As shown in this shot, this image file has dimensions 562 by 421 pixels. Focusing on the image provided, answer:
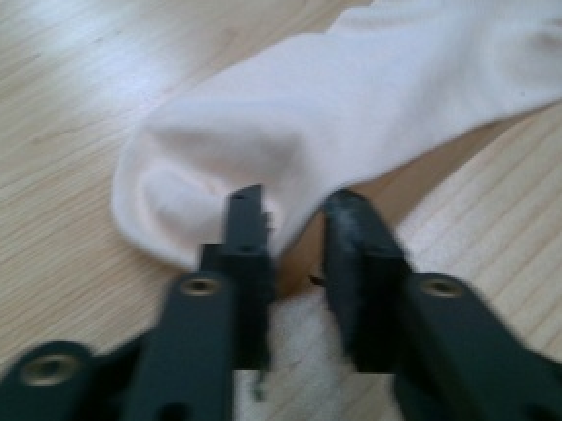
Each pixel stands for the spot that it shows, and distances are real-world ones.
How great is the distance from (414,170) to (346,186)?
0.099 ft

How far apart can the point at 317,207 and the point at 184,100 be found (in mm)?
74

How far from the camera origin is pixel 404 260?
77mm

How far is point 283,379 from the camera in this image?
0.104 meters

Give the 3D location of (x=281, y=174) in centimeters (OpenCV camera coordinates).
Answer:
(0.0, -1.0, 12.3)

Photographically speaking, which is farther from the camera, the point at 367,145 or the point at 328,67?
the point at 328,67

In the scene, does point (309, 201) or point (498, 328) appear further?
point (309, 201)

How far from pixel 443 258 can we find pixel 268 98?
0.239 ft

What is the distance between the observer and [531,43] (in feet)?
0.506

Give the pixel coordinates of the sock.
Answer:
[385,90]

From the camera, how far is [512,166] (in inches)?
5.39

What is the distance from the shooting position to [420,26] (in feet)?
0.520

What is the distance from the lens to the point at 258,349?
0.268 feet

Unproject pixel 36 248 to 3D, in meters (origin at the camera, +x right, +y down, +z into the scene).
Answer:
(-0.079, 0.012, 0.131)

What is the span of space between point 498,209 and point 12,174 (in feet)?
0.543

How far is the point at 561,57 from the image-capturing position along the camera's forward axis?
15.5 centimetres

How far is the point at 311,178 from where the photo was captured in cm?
11.3

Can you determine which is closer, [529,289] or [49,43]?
[529,289]
